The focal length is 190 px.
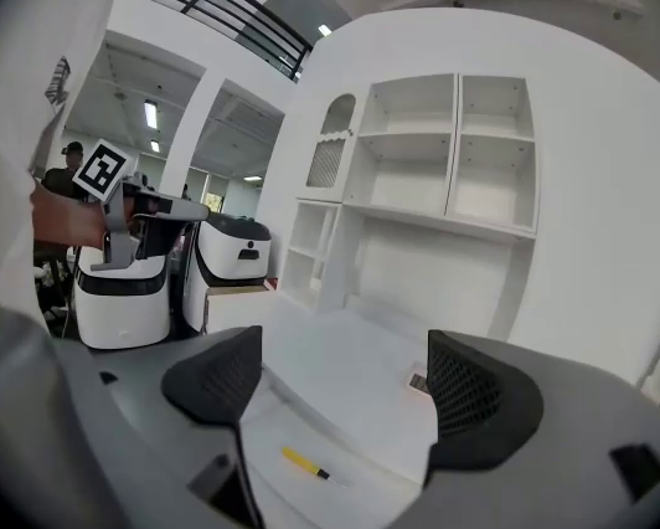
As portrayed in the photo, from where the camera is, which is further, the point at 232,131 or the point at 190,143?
the point at 232,131

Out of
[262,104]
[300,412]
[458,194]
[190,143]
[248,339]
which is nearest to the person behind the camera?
[248,339]

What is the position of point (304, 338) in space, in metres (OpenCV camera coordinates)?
(-0.089, 0.257, 0.635)

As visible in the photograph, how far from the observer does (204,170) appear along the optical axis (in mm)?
5262

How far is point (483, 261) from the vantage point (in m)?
0.644

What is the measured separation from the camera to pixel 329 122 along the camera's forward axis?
805mm

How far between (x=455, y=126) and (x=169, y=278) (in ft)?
7.454

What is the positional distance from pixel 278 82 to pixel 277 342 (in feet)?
8.342

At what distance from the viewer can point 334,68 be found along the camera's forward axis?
1.233 meters

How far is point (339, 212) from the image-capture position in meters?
0.754

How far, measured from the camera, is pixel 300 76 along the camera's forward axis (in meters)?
1.636

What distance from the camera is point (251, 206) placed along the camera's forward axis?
629.7cm

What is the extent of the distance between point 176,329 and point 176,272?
53.8 centimetres

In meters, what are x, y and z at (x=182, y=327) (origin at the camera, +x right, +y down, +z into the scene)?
(-1.161, 0.521, 1.267)

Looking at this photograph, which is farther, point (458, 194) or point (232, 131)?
point (232, 131)

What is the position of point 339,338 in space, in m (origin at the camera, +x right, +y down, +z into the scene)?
(0.033, 0.280, 0.692)

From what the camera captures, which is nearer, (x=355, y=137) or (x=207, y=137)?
(x=355, y=137)

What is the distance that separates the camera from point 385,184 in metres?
0.884

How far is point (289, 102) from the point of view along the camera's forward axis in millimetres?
1718

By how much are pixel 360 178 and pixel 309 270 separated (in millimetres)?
603

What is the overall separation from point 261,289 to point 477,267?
3.832 feet

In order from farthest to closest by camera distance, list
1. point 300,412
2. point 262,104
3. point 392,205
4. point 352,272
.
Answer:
point 262,104
point 352,272
point 392,205
point 300,412

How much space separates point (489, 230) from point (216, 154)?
5871 mm
